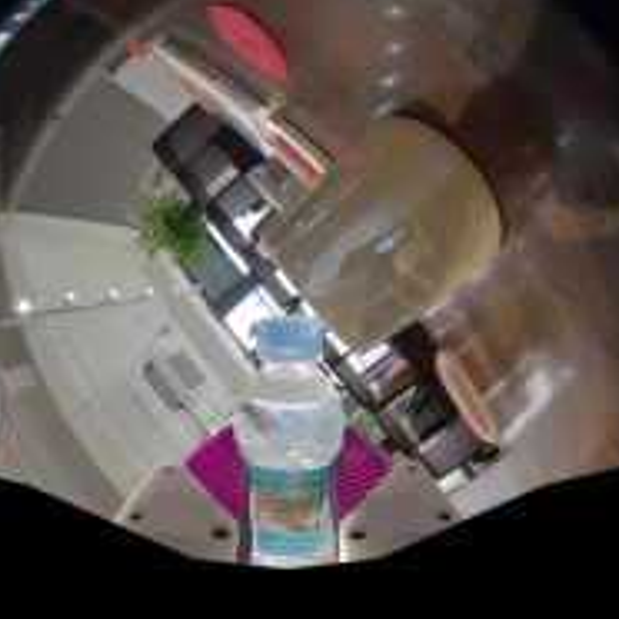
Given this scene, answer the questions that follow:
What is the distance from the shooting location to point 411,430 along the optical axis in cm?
172.5

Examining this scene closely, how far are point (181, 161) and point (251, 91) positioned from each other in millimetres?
2092

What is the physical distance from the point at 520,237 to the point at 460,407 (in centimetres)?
84.6

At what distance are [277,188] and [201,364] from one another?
13.352 feet

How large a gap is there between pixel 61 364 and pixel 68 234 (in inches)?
92.28

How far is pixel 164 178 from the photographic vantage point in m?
1.731

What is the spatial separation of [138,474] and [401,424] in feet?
9.699

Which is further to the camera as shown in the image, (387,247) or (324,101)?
(324,101)

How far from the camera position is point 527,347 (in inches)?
6.59

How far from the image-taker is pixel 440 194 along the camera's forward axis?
111 mm

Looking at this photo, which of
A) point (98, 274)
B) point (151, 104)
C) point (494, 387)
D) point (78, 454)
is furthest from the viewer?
point (98, 274)

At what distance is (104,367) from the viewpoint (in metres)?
3.520

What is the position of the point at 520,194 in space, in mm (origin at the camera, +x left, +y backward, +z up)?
(-84, -83, 44)

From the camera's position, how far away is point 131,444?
10.340ft

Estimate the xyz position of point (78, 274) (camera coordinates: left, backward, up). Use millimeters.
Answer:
(3862, -3712, 581)

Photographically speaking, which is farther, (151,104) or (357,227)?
(151,104)

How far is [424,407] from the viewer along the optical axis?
5.185ft

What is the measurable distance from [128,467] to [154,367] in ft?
4.372

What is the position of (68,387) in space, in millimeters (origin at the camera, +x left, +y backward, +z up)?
(2753, -2380, -930)

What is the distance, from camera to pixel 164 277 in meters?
5.926

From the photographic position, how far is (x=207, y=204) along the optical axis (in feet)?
5.160

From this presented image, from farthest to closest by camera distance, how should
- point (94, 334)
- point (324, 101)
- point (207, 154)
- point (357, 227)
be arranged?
point (94, 334), point (207, 154), point (324, 101), point (357, 227)

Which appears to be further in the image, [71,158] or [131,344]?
[131,344]
